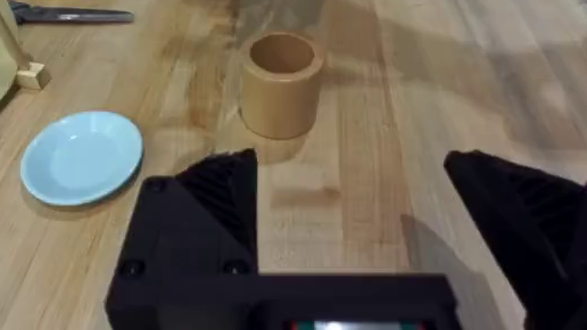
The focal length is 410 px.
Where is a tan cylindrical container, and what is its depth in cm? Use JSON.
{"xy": [282, 60], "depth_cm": 30.6}
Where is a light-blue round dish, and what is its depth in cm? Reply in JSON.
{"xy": [81, 159], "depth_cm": 28.4}
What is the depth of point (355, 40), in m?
0.383
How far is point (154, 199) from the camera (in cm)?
15.9
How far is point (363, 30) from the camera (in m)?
0.394
